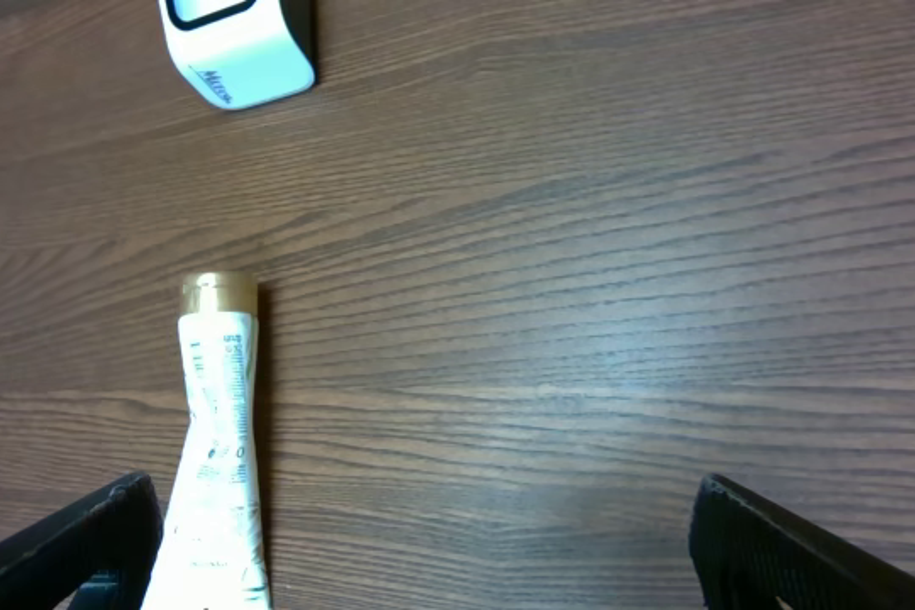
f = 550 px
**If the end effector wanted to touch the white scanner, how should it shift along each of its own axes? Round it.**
Estimate: 12 cm to the left, 8 cm up and 32 cm forward.

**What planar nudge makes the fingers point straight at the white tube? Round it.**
Move the gripper 12 cm to the left and 19 cm down.

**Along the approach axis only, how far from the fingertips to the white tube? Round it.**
15 cm along the approach axis.

